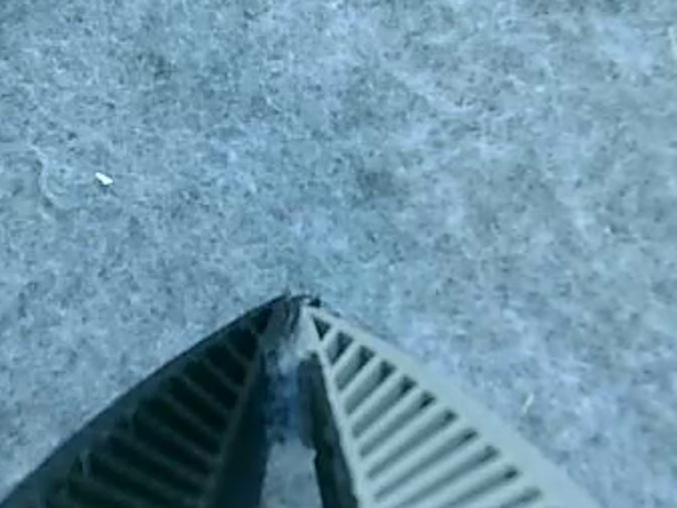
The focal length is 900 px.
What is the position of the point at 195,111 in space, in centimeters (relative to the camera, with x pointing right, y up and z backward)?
(-2.1, 2.1, -13.5)

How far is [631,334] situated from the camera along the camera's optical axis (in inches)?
4.99

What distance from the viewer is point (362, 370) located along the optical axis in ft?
0.371

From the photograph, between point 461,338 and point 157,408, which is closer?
point 157,408

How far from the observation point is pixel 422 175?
0.129 m

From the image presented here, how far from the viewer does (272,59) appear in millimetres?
132

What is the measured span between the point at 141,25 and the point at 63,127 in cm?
2.0

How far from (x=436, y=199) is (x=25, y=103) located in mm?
65

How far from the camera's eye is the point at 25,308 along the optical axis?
0.140 meters

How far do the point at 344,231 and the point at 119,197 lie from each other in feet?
0.115

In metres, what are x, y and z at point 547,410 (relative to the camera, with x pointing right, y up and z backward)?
(0.029, -0.022, -0.129)

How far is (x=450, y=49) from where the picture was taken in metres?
0.128

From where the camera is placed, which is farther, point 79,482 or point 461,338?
point 461,338

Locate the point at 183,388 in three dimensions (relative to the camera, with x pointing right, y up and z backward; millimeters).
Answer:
(-19, -16, -110)

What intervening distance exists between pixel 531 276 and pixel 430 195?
0.018 metres

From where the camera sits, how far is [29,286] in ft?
0.459

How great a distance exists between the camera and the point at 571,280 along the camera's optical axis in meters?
0.127

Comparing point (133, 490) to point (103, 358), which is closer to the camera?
point (133, 490)

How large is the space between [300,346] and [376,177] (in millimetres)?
27

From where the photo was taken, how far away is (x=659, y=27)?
12.4 centimetres
